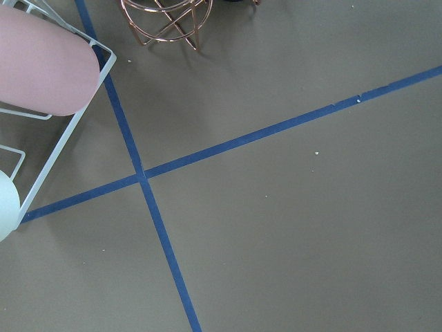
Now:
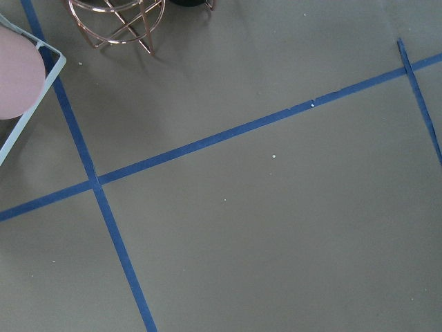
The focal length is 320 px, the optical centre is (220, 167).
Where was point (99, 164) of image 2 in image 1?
[146, 158]
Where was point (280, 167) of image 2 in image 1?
[324, 164]
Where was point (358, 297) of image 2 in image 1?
[402, 298]
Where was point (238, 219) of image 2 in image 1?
[280, 215]
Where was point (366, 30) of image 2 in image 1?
[418, 22]
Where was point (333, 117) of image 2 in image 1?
[380, 113]
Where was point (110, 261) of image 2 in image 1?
[155, 252]
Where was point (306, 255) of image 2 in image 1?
[348, 254]
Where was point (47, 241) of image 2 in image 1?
[97, 230]
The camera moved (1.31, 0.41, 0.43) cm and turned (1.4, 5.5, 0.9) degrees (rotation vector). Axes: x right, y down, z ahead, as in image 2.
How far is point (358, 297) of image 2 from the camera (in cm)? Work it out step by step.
Same point in image 1: (402, 298)
Lens distortion: small
Without the rotation = (402, 298) rotated by (-1.4, -5.5, -0.9) degrees = (367, 298)
Disparity in x = 367 - 358 = 9 px, too small to triangulate
Estimated depth: about 38.6 cm
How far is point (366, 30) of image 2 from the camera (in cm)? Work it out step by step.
Same point in image 1: (418, 22)
Lens distortion: small
Without the rotation = (418, 22) rotated by (-1.4, -5.5, -0.9) degrees = (374, 36)
Disparity in x = 374 - 366 = 8 px, too small to triangulate
Estimated depth: about 39.6 cm
